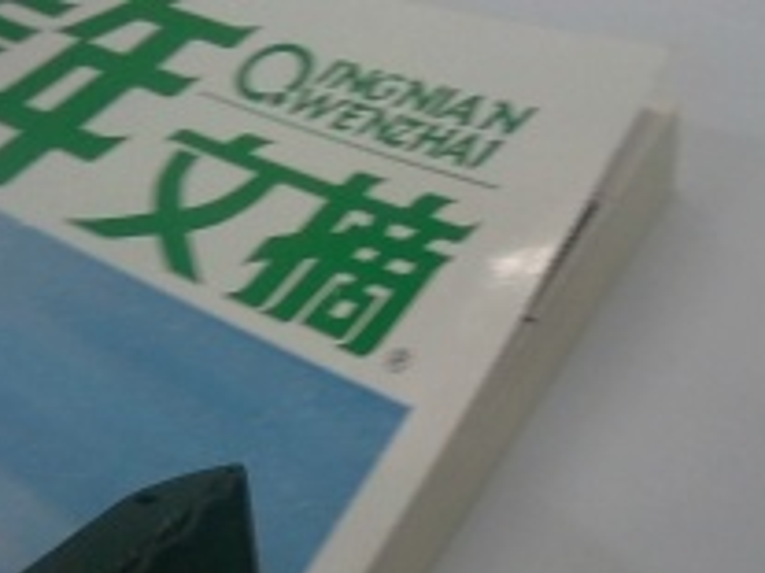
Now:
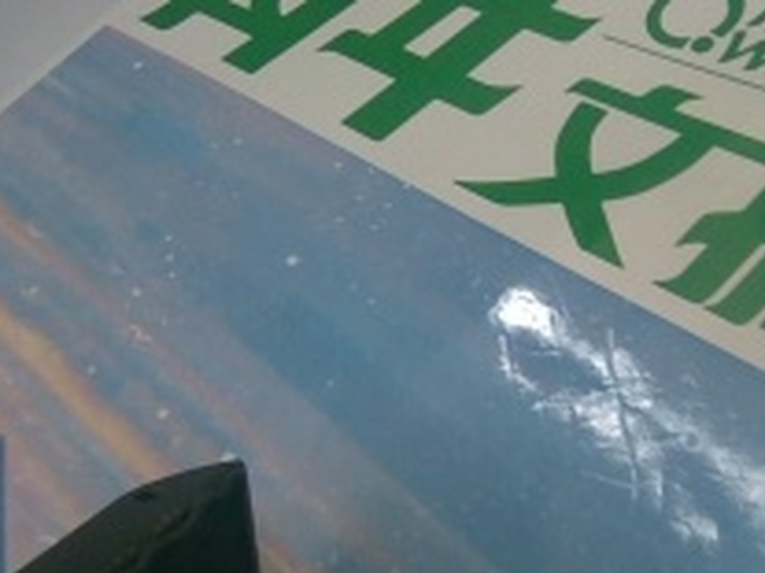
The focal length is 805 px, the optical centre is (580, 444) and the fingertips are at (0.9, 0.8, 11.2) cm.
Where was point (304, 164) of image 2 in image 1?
out of view
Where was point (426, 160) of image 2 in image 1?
[42, 202]
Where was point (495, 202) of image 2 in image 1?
[99, 236]
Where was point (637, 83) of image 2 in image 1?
[224, 131]
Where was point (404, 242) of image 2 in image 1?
[18, 273]
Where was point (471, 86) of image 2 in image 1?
[86, 137]
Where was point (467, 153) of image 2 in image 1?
[78, 195]
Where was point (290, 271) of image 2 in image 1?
out of view
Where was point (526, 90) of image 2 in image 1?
[133, 139]
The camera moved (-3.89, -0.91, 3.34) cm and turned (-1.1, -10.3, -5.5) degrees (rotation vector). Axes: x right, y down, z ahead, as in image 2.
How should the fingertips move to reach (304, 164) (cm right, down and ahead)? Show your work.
Match in image 1: out of view, so can't triangulate
Depth by eye ≈ 12.9 cm
Right of the camera = (x - centre x) × depth / focal length = (304 - 580) × 12.9 / 805 = -4.4 cm
Down from the camera = (y - centre y) × depth / focal length = (164 - 444) × 12.9 / 805 = -4.5 cm
Offset = (right, down, depth) - fingertips = (-4.4, -4.5, 12.9) - (0.9, 0.8, 11.2) = (-5.3, -5.3, 1.7) cm
Between the fingers? no
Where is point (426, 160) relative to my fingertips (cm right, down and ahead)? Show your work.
Match in image 1: (42, 202)
Lens distortion: small
Without the rotation = (42, 202) rotated by (1.1, 10.3, 5.5) degrees = (251, 168)
Parallax in x = 251 - 426 = -175 px
Pixels from centre = 251 - 580 = -329 px
Depth = (focal length × move right - pixels from centre × move ahead) / parallax = (805 × (-3.89) - (-329) × 3.34) / (-175) = (-3131.45 - (-1098.86)) / (-175) = -2032.59 / (-175) = 11.6 cm
Right of the camera = (x - centre x) × depth / focal length = (426 - 580) × 11.6 / 805 = -2.2 cm
Down from the camera = (y - centre y) × depth / focal length = (160 - 444) × 11.6 / 805 = -4.1 cm
Offset = (right, down, depth) - fingertips = (-2.2, -4.1, 11.6) - (0.9, 0.8, 11.2) = (-3.1, -4.9, 0.4) cm
Between the fingers? no
